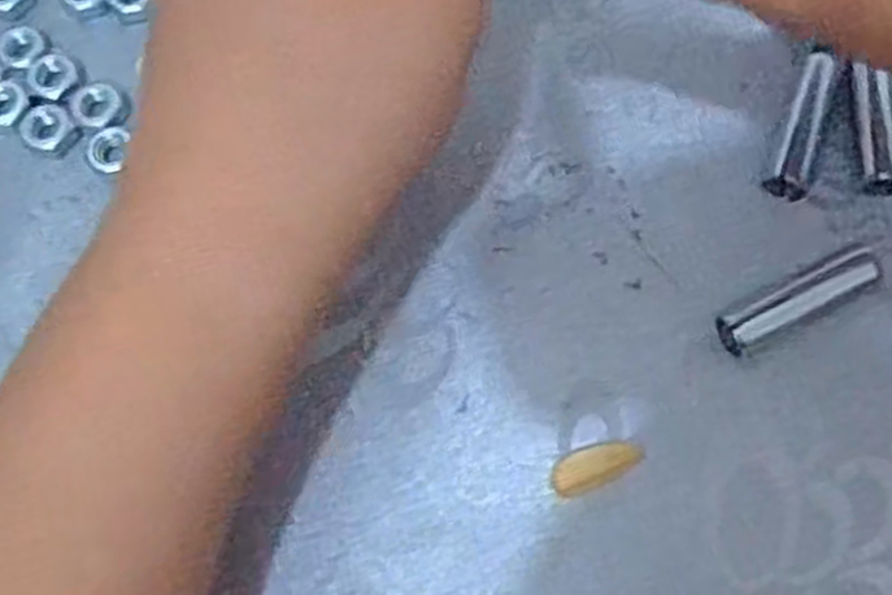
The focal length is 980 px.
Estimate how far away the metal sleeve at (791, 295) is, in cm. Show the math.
Edge pixels: (721, 344), (878, 255)
Real size ≈ 4.3 cm
Size in pixels = √((878 − 721)² + (344 − 255)²) = 180 px
Distance = focal length × real size / size in pixels = 980 × 4.3 / 180 = 23.4 cm
